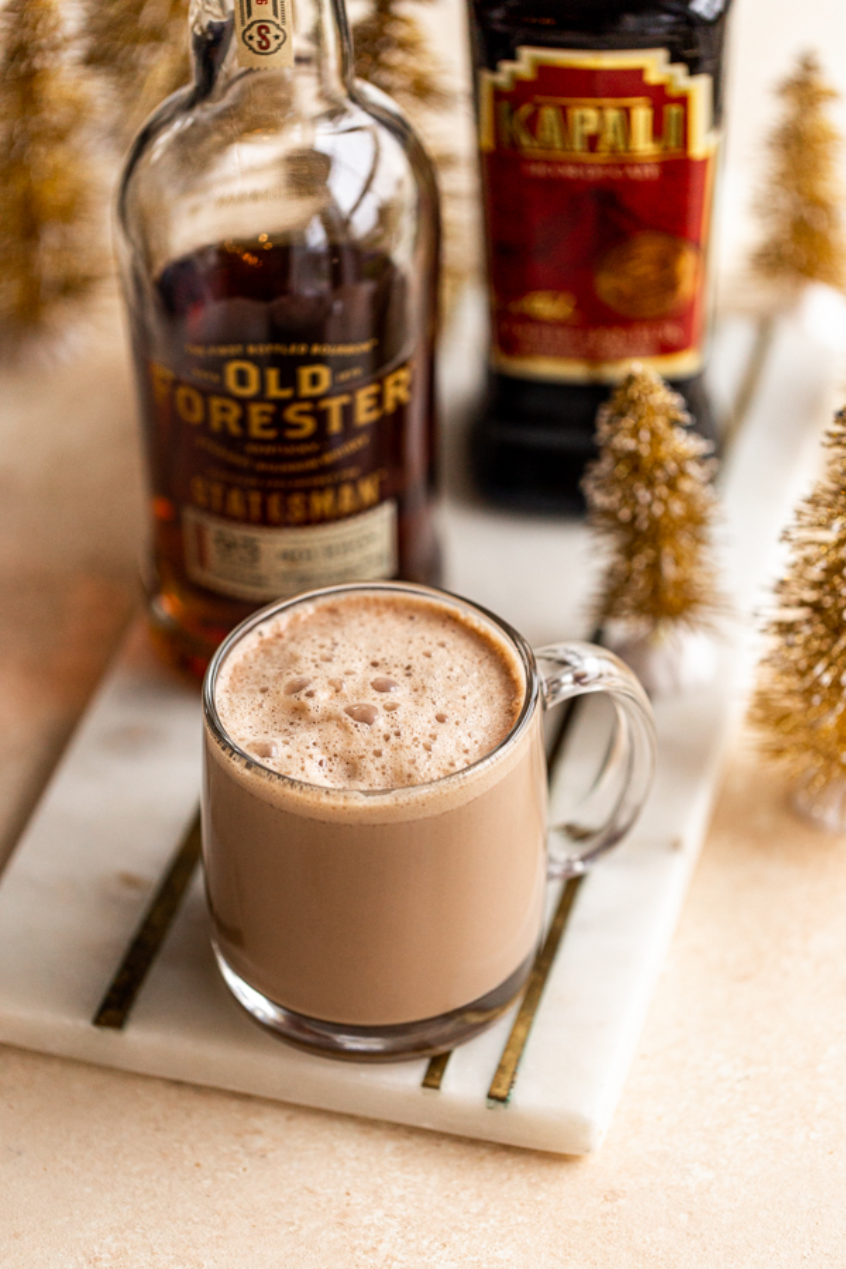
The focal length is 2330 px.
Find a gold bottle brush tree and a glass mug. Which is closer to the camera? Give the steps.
Gold bottle brush tree: pixel (654, 533), depth: about 65.1 cm
Glass mug: pixel (406, 862), depth: about 54.0 cm
Depths: 54.0 < 65.1
Answer: glass mug
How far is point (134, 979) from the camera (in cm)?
59.7
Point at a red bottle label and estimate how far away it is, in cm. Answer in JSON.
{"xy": [595, 212], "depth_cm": 68.3}
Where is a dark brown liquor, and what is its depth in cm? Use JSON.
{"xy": [284, 430], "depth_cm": 64.1}
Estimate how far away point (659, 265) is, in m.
0.70
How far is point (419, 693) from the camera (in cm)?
55.8
